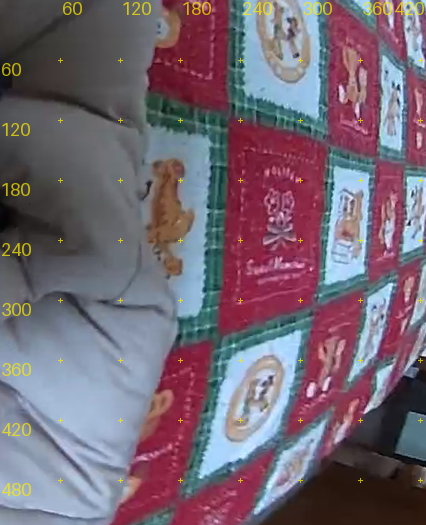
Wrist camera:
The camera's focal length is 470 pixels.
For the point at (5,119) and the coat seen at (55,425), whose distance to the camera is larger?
coat seen at (55,425)
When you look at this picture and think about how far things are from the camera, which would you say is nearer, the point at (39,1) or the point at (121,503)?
point at (39,1)
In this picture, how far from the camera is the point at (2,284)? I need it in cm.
10.0
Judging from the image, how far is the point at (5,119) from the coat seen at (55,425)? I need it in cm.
8.0
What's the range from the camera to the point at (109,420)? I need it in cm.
12.1
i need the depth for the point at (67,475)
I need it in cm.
11.7
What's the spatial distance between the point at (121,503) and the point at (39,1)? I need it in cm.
19.1
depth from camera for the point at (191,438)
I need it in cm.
20.8
